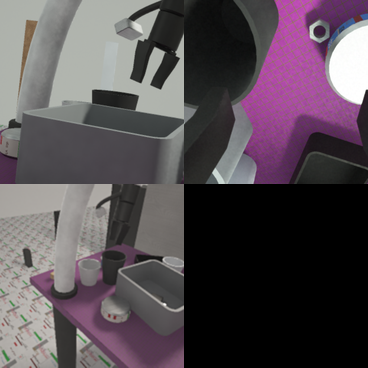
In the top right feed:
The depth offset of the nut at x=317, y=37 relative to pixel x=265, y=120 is -7 centimeters.
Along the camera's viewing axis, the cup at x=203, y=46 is 20 centimeters out.
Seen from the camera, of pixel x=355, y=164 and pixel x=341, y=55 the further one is pixel x=355, y=164.
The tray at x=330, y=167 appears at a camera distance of 30 centimeters.
